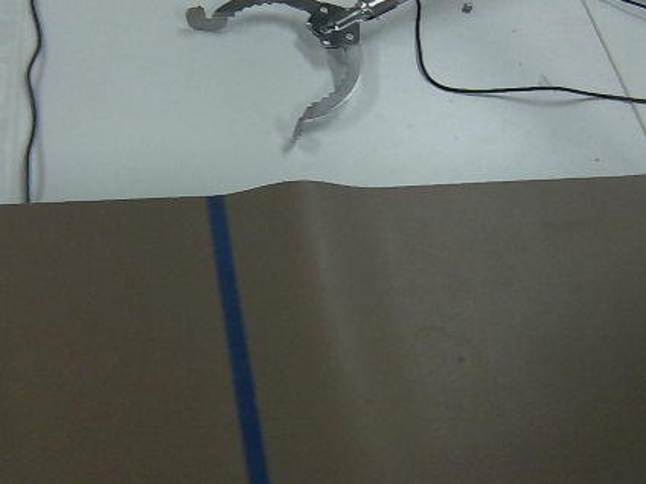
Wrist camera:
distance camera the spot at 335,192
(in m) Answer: Depth: 0.407 m.
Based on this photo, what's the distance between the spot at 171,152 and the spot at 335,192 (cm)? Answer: 15.2 cm
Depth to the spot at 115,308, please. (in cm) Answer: Maybe 35.9 cm.
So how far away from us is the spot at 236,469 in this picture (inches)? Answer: Roughly 12.7 in from the viewpoint.
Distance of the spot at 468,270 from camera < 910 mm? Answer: Yes
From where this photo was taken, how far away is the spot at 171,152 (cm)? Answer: About 50.1 cm from the camera.
